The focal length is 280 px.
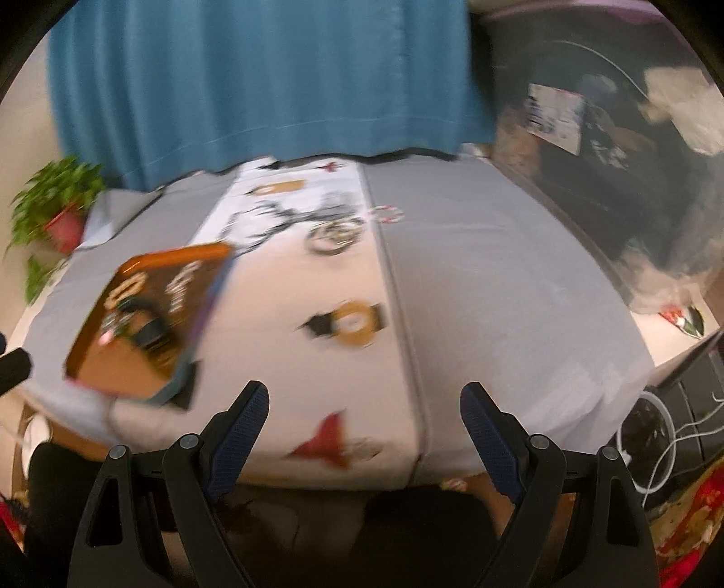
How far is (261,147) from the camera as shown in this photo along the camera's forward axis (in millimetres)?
624

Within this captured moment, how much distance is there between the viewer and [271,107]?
512 mm

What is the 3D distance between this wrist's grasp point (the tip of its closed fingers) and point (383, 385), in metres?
0.102

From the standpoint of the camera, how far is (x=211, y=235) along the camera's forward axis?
41.4cm

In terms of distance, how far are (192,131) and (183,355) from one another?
681mm

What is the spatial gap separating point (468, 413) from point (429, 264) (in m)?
0.254

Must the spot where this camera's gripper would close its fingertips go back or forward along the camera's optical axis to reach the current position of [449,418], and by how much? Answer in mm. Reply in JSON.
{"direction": "forward", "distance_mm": 73}

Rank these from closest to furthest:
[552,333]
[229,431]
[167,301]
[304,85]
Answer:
[229,431] → [552,333] → [167,301] → [304,85]

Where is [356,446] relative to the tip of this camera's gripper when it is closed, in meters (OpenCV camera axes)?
(-0.006, 0.070, 0.063)

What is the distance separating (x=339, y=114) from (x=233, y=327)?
530mm

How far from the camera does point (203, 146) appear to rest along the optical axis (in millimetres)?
565

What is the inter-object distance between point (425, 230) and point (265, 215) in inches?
10.64

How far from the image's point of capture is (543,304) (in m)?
0.277

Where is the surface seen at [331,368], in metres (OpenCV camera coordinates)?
(-0.028, 0.055, 0.239)

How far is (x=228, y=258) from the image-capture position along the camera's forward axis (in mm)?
338

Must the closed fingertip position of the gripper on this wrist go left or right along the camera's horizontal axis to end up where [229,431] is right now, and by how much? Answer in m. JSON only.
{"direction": "left", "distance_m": 0.044}

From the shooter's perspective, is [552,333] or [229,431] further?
[552,333]

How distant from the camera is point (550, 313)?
0.267 m

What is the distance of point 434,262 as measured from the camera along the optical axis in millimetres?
334

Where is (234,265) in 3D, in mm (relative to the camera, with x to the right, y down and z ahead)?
(-174, -55, 348)

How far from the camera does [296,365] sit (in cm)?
24.2

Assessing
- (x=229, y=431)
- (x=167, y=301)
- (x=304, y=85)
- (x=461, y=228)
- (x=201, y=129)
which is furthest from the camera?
(x=201, y=129)

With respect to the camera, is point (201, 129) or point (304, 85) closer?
point (304, 85)

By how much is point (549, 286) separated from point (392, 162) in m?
0.484

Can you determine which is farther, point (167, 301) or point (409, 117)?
point (409, 117)

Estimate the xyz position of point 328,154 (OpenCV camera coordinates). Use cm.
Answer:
(-8.8, -39.2, 64.2)

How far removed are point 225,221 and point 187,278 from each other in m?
0.159
